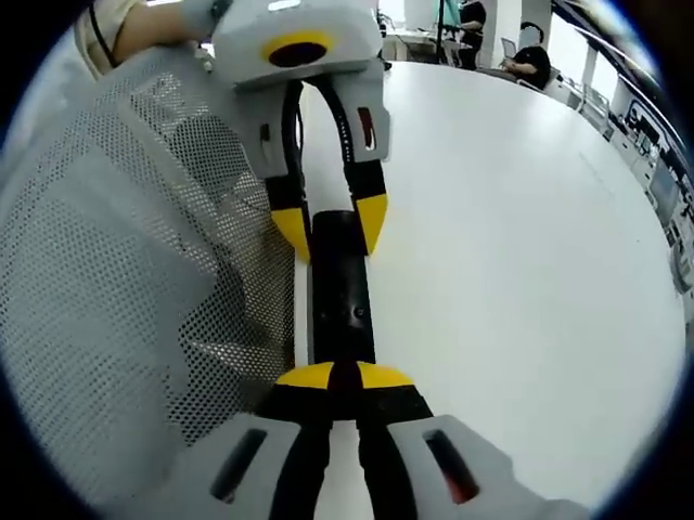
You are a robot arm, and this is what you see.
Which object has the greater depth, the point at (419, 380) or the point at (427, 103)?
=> point at (427, 103)
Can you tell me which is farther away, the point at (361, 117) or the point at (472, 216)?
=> point at (472, 216)
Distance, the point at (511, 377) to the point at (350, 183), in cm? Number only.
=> 18.0
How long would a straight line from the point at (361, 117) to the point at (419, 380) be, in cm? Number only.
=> 16.7
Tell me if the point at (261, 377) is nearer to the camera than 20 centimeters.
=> yes
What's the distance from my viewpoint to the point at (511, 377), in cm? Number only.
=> 11.7
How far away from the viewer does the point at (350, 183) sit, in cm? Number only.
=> 13.7
